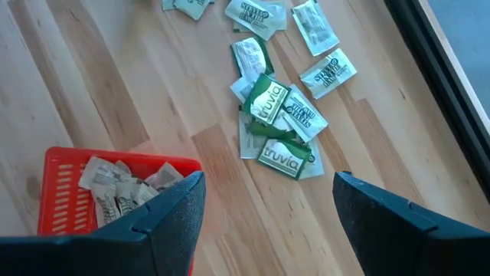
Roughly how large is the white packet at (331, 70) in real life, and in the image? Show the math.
Physical size ≈ 5.5 cm
Opposite edges: (308, 88), (348, 59)
Size in the image = √((348 - 308)² + (88 - 59)²) = 49 px
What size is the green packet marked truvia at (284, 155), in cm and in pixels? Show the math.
Physical size ≈ 5.0 cm
Opposite edges: (264, 146), (304, 164)
Size in the image = √((304 - 264)² + (164 - 146)²) = 44 px
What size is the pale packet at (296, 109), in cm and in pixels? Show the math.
Physical size ≈ 5.4 cm
Opposite edges: (286, 97), (317, 133)
Size in the image = √((317 - 286)² + (133 - 97)²) = 48 px
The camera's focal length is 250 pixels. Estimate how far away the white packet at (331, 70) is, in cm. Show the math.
Distance from the camera = focal length · physical size / size in the image = 250 · 5.5 / 49 = 28.1 cm
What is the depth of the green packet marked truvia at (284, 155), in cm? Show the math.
Distance from the camera = focal length · physical size / size in the image = 250 · 5.0 / 44 = 28.4 cm
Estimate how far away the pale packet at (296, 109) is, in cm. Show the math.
Distance from the camera = focal length · physical size / size in the image = 250 · 5.4 / 48 = 28.1 cm
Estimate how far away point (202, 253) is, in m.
0.288
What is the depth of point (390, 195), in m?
0.081
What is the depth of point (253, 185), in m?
0.289
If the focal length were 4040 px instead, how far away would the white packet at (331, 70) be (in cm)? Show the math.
Distance from the camera = focal length · physical size / size in the image = 4040 · 5.5 / 49 = 453.5 cm
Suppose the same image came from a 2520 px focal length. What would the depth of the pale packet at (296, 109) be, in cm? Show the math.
Distance from the camera = focal length · physical size / size in the image = 2520 · 5.4 / 48 = 283.5 cm
